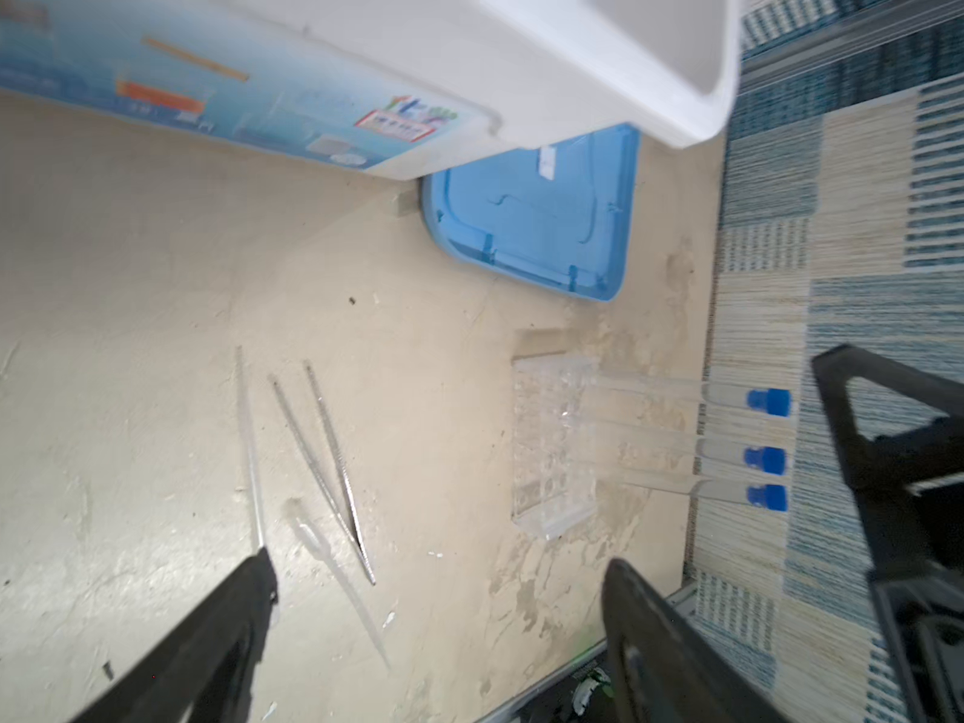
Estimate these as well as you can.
Q: Which way is the metal tweezers from the fingertips, left or right, and how far? In centimeters, please. Leave out the unit. Positive means left.
A: 6.2
Q: how much further does the gripper need to advance to be level with the metal tweezers
In centimeters, please. Leave out the unit.
A: 13.8
